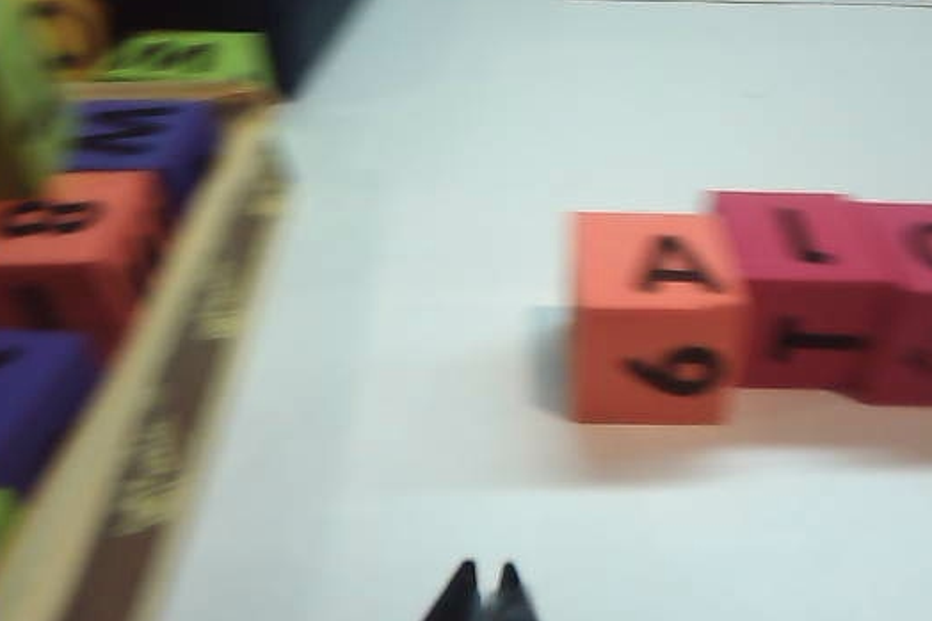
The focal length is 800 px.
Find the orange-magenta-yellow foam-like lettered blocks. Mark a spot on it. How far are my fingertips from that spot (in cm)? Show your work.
Where the fingertips would meet: at (485, 594), depth ≈ 9.5 cm
Orange-magenta-yellow foam-like lettered blocks: at (657, 317), depth ≈ 24.0 cm
Ahead = object depth - fingertip depth = 24.0 - 9.5 = 14.5 cm
Right of the fingertips ≈ 3.7 cm
Down from the fingertips ≈ -2.4 cm
Distance = √(ahead² + right² + down²) = √(14.5² + 3.7² + (-2.4)²) = 15.2 cm
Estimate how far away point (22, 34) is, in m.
0.27
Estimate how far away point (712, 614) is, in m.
0.22
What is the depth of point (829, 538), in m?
0.23
